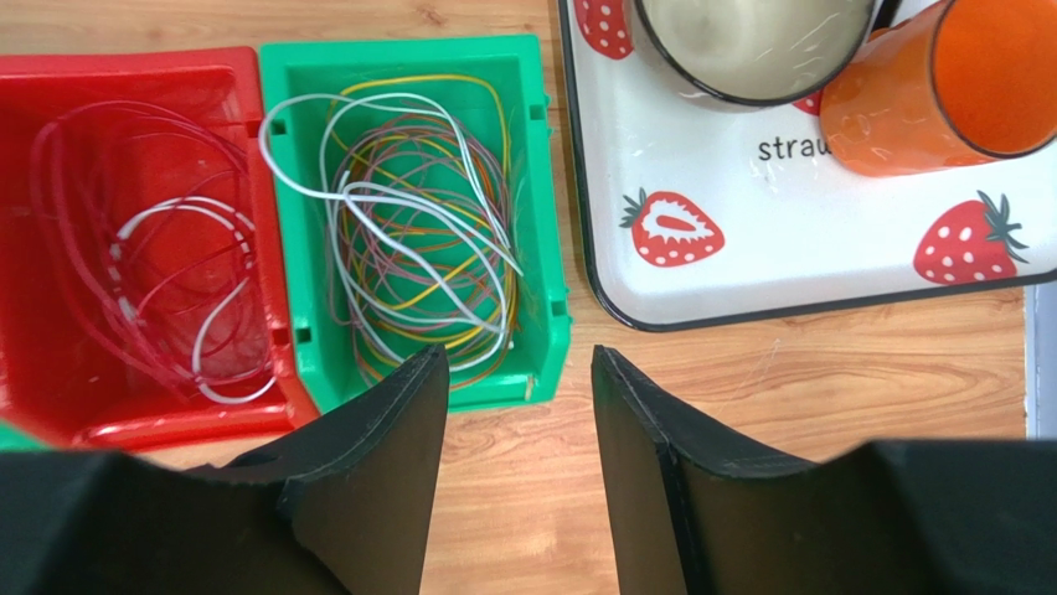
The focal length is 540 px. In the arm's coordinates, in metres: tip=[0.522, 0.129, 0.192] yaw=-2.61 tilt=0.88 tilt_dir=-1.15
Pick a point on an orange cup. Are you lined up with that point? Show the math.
Orange cup: at (955, 89)
Spot straight below the gripper: (491, 327)
Gap right in the image ≈ 0.267 m
Gap up in the image ≈ 0.131 m
Image right, in the arm's axes = (cos(yaw), sin(yaw)) = (cos(-2.61), sin(-2.61)) = (-0.862, -0.507)
Image up, in the arm's axes = (-sin(yaw), cos(yaw)) = (0.507, -0.862)
Move = gap right × image right + gap up × image up = 0.267 × (-0.862, -0.507) + 0.131 × (0.507, -0.862) = (-0.164, -0.248) m
Target = tip + move = (0.522, 0.129) + (-0.164, -0.248) = (0.358, -0.119) m
Length of the move = √((-0.164)² + (-0.248)²) = 0.297 m
Lined up (within 0.02 m)? 0.297 ≥ 0.02, so no
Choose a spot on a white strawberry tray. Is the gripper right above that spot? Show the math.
White strawberry tray: at (740, 232)
Spot straight below the gripper: (491, 327)
Gap right in the image ≈ 0.161 m
Gap up in the image ≈ 0.053 m
Image right, in the arm's axes = (cos(yaw), sin(yaw)) = (cos(-2.61), sin(-2.61)) = (-0.862, -0.507)
Image up, in the arm's axes = (-sin(yaw), cos(yaw)) = (0.507, -0.862)
Move = gap right × image right + gap up × image up = 0.161 × (-0.862, -0.507) + 0.053 × (0.507, -0.862) = (-0.112, -0.127) m
Target = tip + move = (0.522, 0.129) + (-0.112, -0.127) = (0.410, 0.002) m
Length of the move = √((-0.112)² + (-0.127)²) = 0.169 m
Lined up (within 0.02 m)? 0.169 ≥ 0.02, so no
